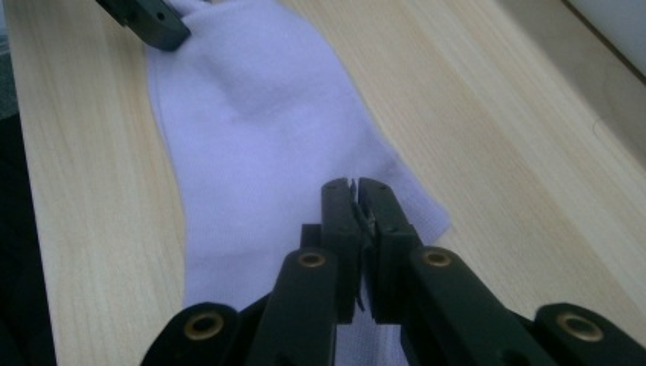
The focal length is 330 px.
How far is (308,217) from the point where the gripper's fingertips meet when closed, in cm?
1.5

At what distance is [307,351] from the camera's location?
4.4cm

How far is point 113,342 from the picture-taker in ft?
0.369

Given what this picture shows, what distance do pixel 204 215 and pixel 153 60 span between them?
0.082 m

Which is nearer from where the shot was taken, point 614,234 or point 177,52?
point 614,234

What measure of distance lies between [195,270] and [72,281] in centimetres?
4.5

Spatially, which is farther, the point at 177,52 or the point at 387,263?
the point at 177,52

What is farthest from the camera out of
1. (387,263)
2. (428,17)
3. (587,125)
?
(428,17)

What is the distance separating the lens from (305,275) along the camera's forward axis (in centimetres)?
5.9

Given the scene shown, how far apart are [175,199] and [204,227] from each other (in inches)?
0.70

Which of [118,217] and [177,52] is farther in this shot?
[177,52]

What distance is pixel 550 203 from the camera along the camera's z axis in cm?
13.2

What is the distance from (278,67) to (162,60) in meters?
0.057

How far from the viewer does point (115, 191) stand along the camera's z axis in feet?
0.434

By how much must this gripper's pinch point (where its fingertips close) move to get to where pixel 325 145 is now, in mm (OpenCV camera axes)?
(-8, -21, 13)

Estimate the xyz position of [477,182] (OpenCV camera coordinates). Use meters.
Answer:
(0.064, 0.000, 0.136)

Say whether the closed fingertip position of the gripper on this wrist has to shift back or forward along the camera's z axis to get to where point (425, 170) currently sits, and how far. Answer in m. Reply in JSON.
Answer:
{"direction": "forward", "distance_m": 0.025}

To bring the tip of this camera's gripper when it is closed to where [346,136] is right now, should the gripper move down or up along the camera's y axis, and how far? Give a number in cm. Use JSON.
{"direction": "up", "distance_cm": 2.5}

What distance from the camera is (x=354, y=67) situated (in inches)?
6.16

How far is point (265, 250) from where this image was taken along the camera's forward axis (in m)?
0.111

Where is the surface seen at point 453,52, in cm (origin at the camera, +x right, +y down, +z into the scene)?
(6.4, -6.3, 16.1)

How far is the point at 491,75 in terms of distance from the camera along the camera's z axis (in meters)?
0.156

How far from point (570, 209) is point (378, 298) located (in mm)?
108

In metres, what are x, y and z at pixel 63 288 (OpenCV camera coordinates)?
(-0.093, 0.038, 0.118)

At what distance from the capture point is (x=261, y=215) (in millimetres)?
117

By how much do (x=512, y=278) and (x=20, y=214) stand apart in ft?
1.003

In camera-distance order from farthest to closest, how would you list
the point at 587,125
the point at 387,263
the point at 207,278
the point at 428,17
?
the point at 428,17
the point at 587,125
the point at 207,278
the point at 387,263
